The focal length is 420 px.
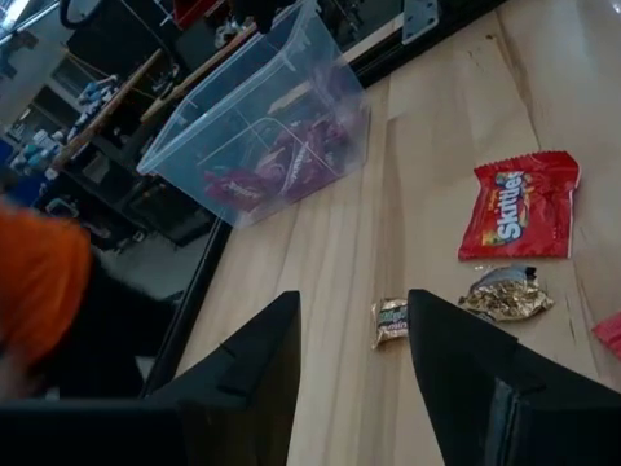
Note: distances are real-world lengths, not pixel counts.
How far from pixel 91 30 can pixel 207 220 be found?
2291mm

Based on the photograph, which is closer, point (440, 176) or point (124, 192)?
point (440, 176)

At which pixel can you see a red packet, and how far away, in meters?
[520, 209], 0.270 meters

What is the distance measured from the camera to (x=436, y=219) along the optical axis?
0.33m

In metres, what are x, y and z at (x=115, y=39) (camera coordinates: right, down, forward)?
(-1.785, -1.773, 3.822)

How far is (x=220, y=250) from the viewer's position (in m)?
0.56

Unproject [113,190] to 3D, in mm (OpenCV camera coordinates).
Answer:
(-1799, -383, 3807)

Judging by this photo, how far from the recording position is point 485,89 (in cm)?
39.7

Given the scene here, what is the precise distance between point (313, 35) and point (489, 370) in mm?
430

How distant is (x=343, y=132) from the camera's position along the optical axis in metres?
0.43

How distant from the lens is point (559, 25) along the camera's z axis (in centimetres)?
38.5

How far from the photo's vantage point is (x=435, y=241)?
318mm

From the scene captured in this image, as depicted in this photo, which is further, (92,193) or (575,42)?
(92,193)

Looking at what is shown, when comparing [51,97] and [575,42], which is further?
[51,97]

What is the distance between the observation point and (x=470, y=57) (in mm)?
451

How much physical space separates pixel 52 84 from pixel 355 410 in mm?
5278

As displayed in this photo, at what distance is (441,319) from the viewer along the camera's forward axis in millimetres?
85

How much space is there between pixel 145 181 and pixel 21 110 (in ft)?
8.77
